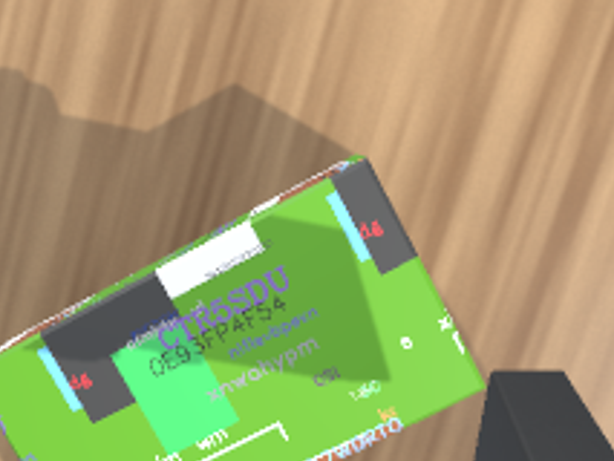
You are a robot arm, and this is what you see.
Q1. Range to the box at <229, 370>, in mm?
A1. Depth: 123 millimeters.

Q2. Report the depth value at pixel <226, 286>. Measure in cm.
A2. 12.1 centimeters, roughly.

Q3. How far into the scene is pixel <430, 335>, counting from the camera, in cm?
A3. Its depth is about 12.3 centimeters.

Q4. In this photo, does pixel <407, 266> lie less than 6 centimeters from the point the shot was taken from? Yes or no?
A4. no

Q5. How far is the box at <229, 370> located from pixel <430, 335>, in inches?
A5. About 1.3 inches apart.

